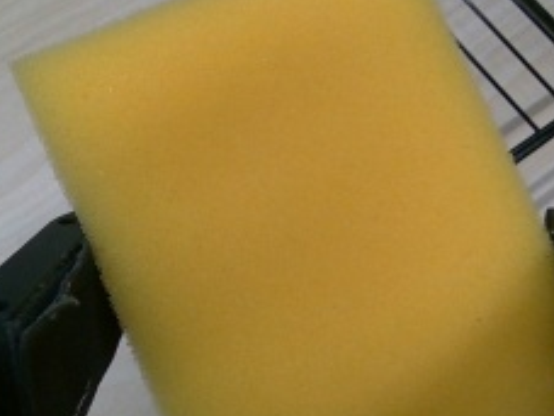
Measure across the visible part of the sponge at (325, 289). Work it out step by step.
Actual span ≈ 6.6 cm
Endpoints: (144, 370), (529, 200)
Span in the image = √((529 − 144)² + (370 − 200)²) = 421 px
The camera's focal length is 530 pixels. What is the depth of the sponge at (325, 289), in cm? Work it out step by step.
Depth = focal length × actual span ÷ span in the image = 530 × 6.6 ÷ 421 = 8.3 cm
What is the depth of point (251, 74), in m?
0.08
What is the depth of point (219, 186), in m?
0.08
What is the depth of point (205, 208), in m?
0.08
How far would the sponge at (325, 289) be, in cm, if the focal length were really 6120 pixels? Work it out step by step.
Depth = focal length × actual span ÷ span in the image = 6120 × 6.6 ÷ 421 = 95.9 cm
